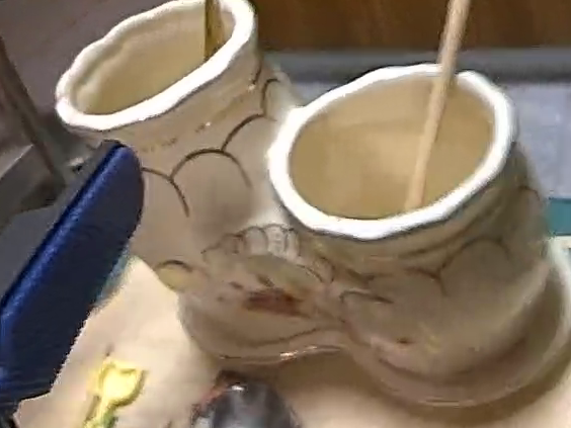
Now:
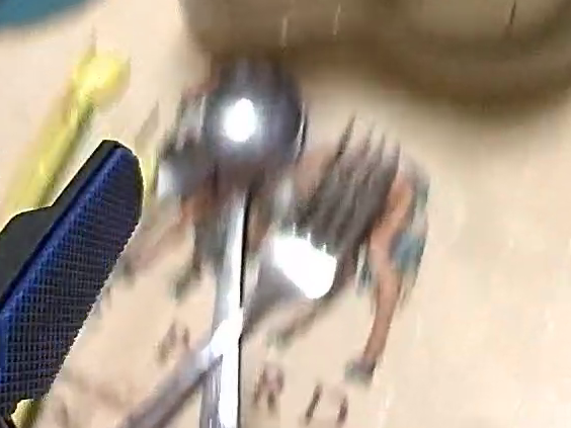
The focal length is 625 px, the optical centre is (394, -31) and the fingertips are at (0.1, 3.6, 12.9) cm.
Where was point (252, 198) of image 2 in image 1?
out of view
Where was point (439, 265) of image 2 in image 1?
out of view
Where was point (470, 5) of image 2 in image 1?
[430, 354]
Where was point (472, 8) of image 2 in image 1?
[433, 355]
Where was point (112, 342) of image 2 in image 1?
out of view
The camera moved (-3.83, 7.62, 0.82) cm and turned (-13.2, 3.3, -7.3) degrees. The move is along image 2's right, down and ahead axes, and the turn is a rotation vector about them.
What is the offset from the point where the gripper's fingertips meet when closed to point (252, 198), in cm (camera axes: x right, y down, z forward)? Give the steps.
Same point in image 1: out of view, so can't triangulate
Depth by eye ≈ 20.3 cm
Right of the camera ≈ -4.9 cm
Down from the camera ≈ 8.0 cm
From the fingertips = (right, down, depth) - fingertips = (-4.9, 8.0, 20.3) - (0.1, 3.6, 12.9) = (-5.0, 4.4, 7.4) cm
Would the fingertips close on that exact spot? no
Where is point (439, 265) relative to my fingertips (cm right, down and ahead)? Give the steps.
Same point in image 1: out of view, so can't triangulate
Depth by eye ≈ 17.7 cm
Right of the camera ≈ 1.4 cm
Down from the camera ≈ 9.1 cm
From the fingertips = (right, down, depth) - fingertips = (1.4, 9.1, 17.7) - (0.1, 3.6, 12.9) = (1.3, 5.5, 4.8) cm
Would the fingertips close on that exact spot? no
